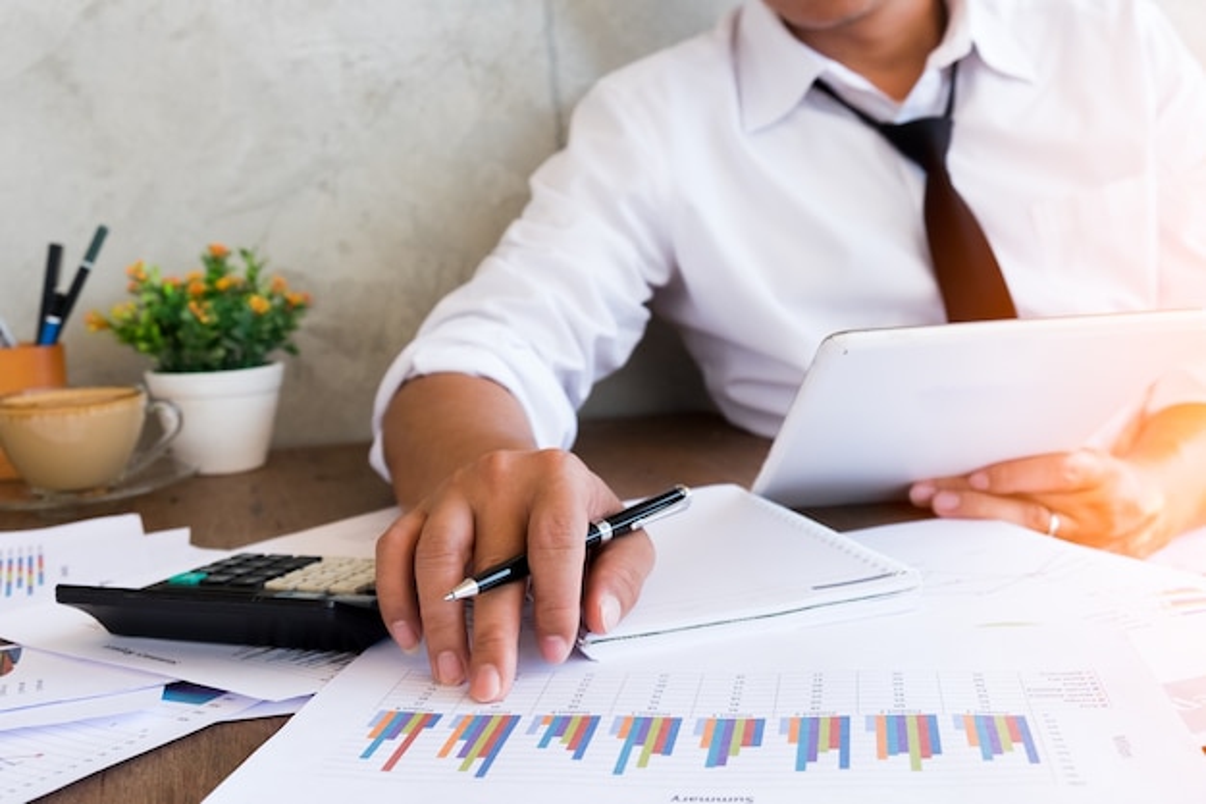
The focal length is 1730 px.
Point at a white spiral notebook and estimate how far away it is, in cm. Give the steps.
Pixel: (748, 575)
Edges: (582, 633), (910, 567)
Apparent size = sqrt((910 - 582)^2 + (633 - 567)^2) = 335 px
Actual size ≈ 16.1 cm
Distance = focal length * actual size / apparent size = 1730 * 16.1 / 335 = 83.1 cm
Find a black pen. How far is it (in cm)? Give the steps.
Pixel: (592, 540)
Edges: (444, 598), (690, 492)
Apparent size = sqrt((690 - 444)^2 + (598 - 492)^2) = 268 px
Actual size ≈ 12.7 cm
Distance = focal length * actual size / apparent size = 1730 * 12.7 / 268 = 82.0 cm
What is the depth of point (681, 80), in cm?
134.5
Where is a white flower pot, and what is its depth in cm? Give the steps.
Pixel: (222, 415)
Edges: (151, 394), (274, 421)
Apparent size = sqrt((274 - 151)^2 + (421 - 394)^2) = 126 px
Actual size ≈ 9.2 cm
Distance = focal length * actual size / apparent size = 1730 * 9.2 / 126 = 126.3 cm
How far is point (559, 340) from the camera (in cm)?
124.5
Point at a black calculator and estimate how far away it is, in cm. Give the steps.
Pixel: (247, 604)
Edges: (58, 600), (374, 604)
Apparent size = sqrt((374 - 58)^2 + (604 - 600)^2) = 316 px
Actual size ≈ 14.4 cm
Distance = focal length * actual size / apparent size = 1730 * 14.4 / 316 = 78.8 cm
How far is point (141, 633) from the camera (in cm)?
80.4
